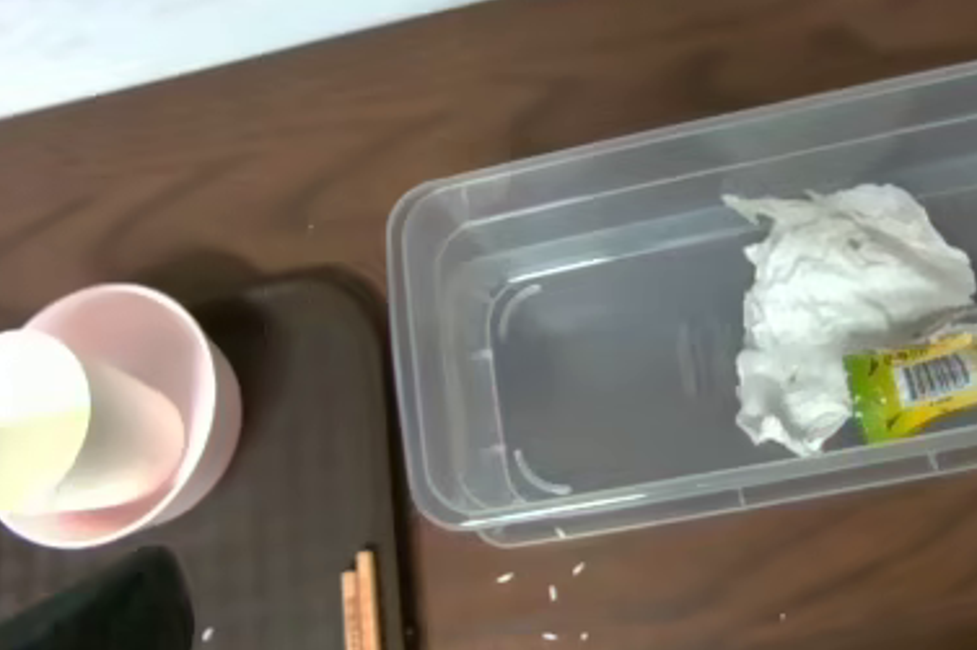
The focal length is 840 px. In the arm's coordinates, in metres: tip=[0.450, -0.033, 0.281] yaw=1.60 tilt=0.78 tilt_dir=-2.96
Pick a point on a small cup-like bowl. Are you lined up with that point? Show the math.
Small cup-like bowl: pixel (123, 325)
Where the gripper would land if lowered straight down: (688, 607)
Gap right in the image ≈ -0.263 m
Gap up in the image ≈ 0.126 m
Image right, in the arm's axes = (cos(yaw), sin(yaw)) = (cos(1.60), sin(1.60)) = (-0.029, 1.000)
Image up, in the arm's axes = (-sin(yaw), cos(yaw)) = (-1.000, -0.029)
Move = gap right · image right + gap up · image up = -0.263 · (-0.029, 1.000) + 0.126 · (-1.000, -0.029) = (-0.118, -0.267) m
Target = tip + move = (0.450, -0.033) + (-0.118, -0.267) = (0.332, -0.300) m
Length of the move = √((-0.118)² + (-0.267)²) = 0.292 m
Lined up (within 0.02 m)? 0.292 ≥ 0.02, so no
